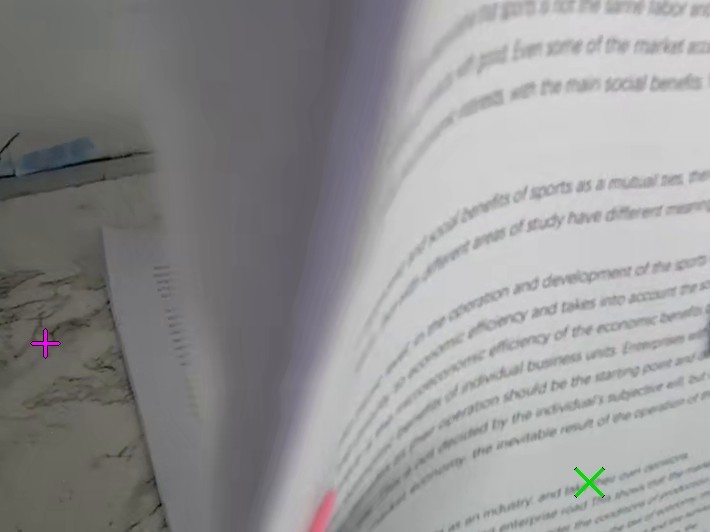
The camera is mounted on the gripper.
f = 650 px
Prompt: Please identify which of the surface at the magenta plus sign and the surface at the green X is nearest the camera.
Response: the surface at the green X

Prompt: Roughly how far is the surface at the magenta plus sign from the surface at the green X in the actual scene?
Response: 41.0 cm

